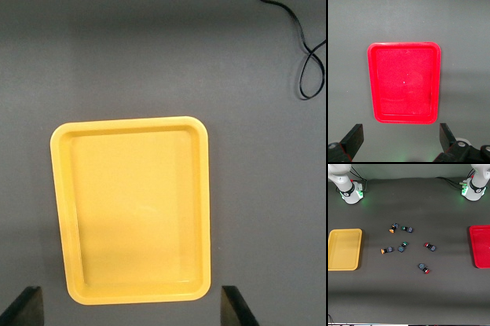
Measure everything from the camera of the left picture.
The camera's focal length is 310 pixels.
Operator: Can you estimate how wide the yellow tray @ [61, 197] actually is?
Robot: 26.4 centimetres
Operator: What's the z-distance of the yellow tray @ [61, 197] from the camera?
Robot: 52.8 centimetres
